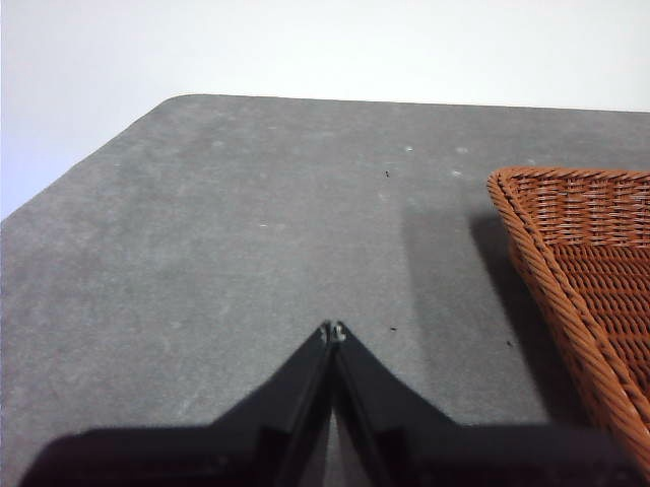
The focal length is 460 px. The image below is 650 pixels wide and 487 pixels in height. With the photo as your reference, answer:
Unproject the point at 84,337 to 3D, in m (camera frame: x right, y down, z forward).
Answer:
(-0.153, 0.058, 0.286)

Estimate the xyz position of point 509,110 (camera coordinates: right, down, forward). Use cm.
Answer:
(26.9, -20.4, 70.5)

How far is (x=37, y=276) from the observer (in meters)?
0.334

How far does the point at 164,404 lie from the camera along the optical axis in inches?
9.72

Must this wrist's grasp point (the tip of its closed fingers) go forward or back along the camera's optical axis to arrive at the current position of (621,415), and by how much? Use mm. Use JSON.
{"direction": "forward", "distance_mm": 49}

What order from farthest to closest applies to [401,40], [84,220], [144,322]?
[401,40]
[84,220]
[144,322]

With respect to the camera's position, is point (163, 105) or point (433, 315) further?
point (163, 105)

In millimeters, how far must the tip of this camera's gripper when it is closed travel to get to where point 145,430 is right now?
79

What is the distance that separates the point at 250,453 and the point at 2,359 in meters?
0.287

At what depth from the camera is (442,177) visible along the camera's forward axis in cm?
49.5

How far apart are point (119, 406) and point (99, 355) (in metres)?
0.043

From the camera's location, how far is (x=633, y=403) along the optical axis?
189 millimetres

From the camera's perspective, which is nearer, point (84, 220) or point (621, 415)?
point (621, 415)

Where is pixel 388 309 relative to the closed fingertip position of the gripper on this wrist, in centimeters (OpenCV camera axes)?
(3.8, 1.8, 18.3)

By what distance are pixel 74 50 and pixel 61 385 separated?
62.7cm

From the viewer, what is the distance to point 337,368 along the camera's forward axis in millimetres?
108

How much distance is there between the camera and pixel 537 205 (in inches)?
14.56

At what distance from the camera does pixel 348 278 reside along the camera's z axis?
34.3cm

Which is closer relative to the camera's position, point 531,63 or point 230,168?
point 230,168

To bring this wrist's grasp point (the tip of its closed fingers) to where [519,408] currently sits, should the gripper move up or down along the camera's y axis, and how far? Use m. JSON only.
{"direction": "down", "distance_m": 0.063}

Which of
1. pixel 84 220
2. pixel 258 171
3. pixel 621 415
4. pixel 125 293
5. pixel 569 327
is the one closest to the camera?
pixel 621 415

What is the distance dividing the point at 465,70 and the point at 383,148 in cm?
24.4

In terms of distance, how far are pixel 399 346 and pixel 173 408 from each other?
0.135 metres

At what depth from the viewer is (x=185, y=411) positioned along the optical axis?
244 mm

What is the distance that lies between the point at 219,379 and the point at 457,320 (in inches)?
6.18

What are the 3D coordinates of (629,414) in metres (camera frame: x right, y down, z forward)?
(0.116, 0.067, 0.181)

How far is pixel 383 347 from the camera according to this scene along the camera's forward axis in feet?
0.941
